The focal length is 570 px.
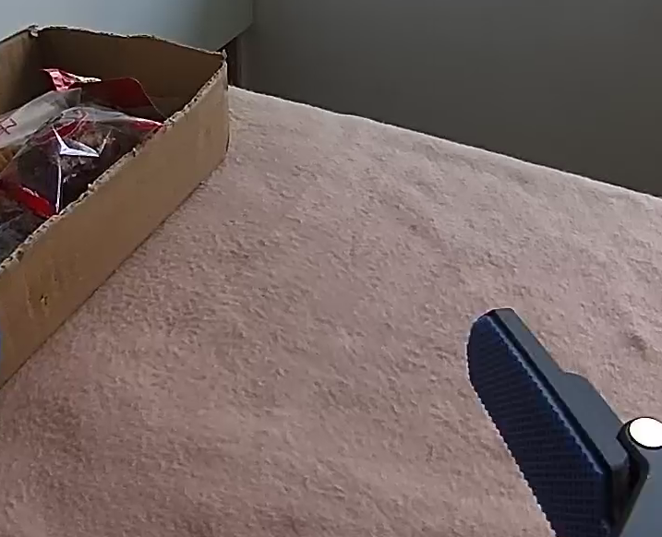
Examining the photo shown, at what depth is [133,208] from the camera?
0.833 feet

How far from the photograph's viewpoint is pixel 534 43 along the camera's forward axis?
0.70 m

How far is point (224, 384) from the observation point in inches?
9.10

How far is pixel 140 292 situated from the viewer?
25.9 cm

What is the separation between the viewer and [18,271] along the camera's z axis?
187 millimetres

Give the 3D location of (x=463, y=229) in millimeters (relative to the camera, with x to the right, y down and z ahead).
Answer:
(74, -20, 311)

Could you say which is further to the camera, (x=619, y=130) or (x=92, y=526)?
(x=619, y=130)

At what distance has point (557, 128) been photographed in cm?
77.2

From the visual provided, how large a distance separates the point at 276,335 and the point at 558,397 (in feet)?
0.58

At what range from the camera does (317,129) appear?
1.218 ft

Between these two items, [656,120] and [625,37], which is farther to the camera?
[656,120]

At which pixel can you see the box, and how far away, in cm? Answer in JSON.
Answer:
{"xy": [115, 229], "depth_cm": 24.5}

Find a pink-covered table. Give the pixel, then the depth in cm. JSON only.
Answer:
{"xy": [366, 302], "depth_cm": 27.0}

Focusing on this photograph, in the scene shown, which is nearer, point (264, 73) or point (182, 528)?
point (182, 528)

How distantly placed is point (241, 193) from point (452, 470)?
19.2 centimetres

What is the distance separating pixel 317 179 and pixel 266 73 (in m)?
0.61

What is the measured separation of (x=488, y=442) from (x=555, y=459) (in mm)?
147

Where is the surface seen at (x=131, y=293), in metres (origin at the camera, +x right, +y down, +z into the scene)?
(-0.093, 0.014, 0.259)

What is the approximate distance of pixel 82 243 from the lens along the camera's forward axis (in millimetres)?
222
